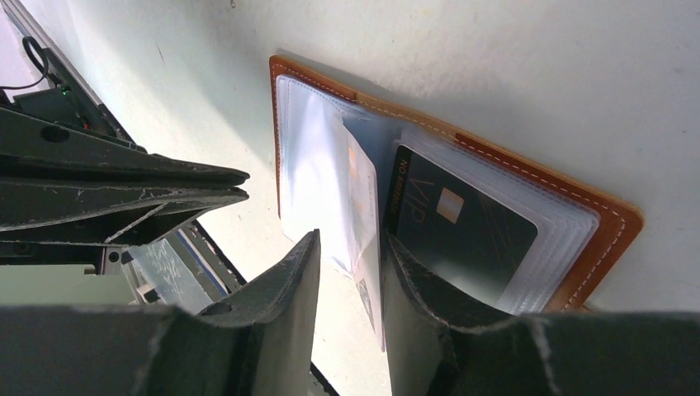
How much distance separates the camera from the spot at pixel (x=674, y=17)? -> About 7.6 centimetres
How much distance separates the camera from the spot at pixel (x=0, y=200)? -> About 13.9 centimetres
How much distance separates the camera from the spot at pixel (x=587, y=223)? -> About 9.9 centimetres
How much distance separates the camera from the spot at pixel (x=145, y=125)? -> About 35.6 centimetres
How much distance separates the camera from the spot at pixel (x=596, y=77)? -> About 8.9 centimetres
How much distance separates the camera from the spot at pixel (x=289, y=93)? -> About 16.5 centimetres
